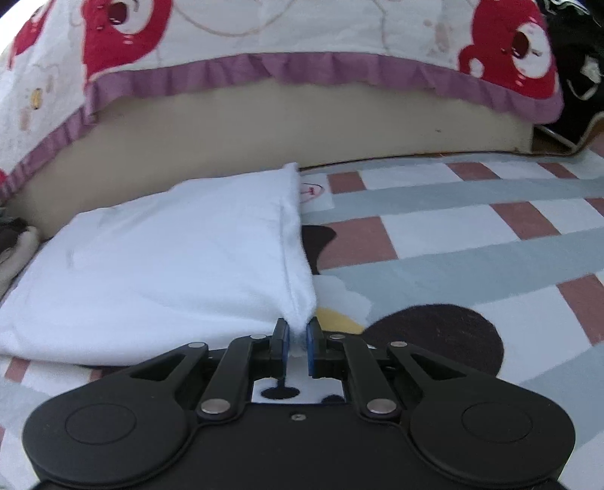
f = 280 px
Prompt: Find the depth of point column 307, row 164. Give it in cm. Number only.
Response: 40.4

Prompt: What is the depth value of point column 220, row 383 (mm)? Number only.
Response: 65

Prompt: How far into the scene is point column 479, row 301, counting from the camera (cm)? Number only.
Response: 17.3

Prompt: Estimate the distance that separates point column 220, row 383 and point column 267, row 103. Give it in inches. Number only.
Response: 14.7

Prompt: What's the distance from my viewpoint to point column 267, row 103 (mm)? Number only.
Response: 343

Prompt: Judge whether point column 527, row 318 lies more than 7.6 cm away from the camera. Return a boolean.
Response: true

